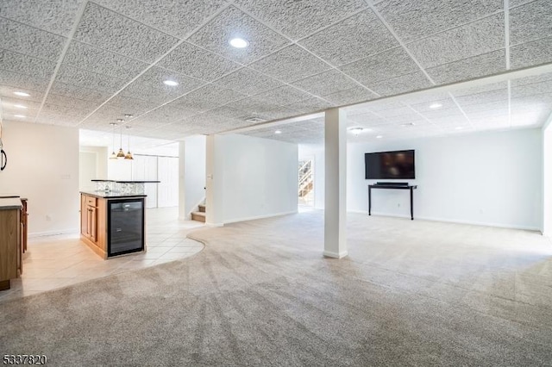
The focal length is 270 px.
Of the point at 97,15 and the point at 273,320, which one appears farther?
the point at 273,320

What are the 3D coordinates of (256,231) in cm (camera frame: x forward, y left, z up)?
(646, 46, -114)

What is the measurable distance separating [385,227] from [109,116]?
22.1 feet

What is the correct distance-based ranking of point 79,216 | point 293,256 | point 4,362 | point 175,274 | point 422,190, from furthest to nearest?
point 422,190 → point 79,216 → point 293,256 → point 175,274 → point 4,362

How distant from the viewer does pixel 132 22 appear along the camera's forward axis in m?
2.05

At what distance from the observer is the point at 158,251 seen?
15.4 ft

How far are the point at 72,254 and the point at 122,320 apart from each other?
2.93 metres

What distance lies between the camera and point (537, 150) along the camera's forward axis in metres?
6.55

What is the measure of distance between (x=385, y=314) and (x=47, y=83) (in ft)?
15.2

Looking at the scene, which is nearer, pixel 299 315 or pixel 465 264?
pixel 299 315

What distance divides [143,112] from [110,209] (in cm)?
178

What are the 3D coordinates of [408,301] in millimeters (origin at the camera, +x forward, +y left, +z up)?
(2762, -1347, -1207)

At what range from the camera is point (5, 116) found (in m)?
5.21

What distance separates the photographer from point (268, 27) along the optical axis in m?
2.12

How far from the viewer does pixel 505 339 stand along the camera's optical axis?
6.94ft

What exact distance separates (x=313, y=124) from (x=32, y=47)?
16.4 ft

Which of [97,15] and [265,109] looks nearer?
[97,15]

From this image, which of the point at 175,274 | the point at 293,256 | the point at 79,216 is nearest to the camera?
the point at 175,274

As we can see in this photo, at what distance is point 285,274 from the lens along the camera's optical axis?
3555mm

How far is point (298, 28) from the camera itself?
2.13 meters

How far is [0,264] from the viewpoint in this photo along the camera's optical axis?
2980 mm

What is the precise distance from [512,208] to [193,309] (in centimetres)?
810

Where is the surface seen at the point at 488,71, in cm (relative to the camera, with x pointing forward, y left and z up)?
(297, -232, 123)
